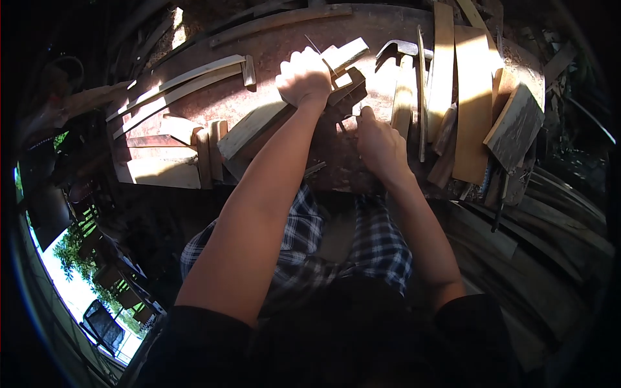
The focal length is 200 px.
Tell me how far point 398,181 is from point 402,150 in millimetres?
55

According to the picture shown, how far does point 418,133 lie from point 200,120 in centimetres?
61.6

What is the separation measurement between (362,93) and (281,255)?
1.202 feet

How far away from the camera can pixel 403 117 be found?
1.208 ft

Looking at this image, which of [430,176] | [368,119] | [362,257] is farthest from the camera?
[362,257]

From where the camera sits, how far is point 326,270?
41.1 cm

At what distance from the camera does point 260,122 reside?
1.245ft

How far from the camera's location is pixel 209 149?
51.2 cm

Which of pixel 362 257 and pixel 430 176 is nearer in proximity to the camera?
pixel 430 176

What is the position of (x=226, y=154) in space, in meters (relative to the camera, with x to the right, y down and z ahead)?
(-0.215, -0.100, 0.433)

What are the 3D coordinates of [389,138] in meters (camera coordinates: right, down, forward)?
(0.110, -0.087, 0.277)

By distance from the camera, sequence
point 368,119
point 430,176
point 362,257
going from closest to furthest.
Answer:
point 368,119 → point 430,176 → point 362,257

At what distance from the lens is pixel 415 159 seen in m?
0.430

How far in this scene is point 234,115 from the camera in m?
0.488

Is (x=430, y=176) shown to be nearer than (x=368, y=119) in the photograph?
No

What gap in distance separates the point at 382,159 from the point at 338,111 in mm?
208

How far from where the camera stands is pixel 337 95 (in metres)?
0.405

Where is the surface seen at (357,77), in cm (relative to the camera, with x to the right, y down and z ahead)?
(8.4, -24.1, 34.8)

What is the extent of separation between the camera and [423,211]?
10.36 inches

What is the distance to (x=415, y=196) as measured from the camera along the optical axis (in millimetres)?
266

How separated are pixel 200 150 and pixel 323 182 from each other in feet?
1.205

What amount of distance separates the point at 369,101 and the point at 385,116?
0.049m
